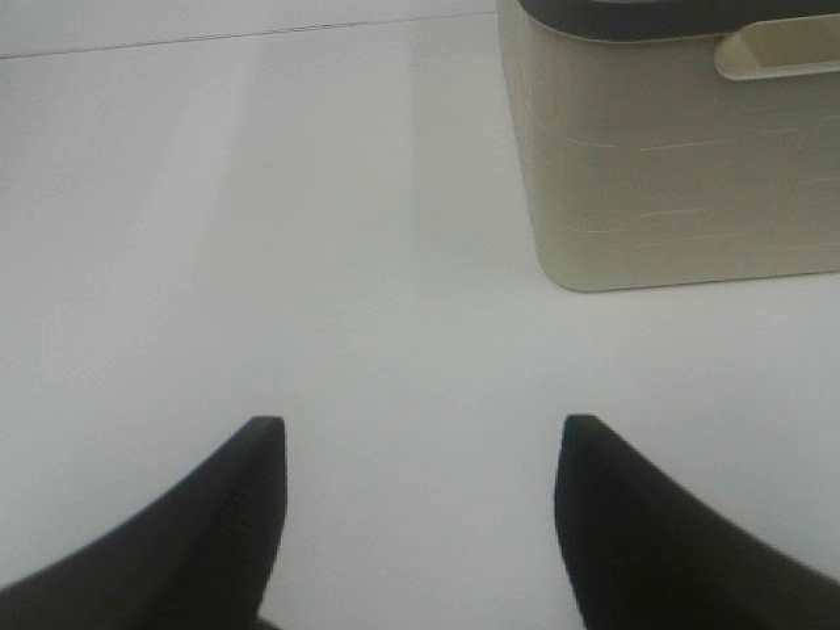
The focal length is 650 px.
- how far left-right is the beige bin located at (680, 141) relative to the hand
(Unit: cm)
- 12.4 cm to the right.
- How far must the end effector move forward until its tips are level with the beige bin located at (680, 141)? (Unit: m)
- 0.205 m.
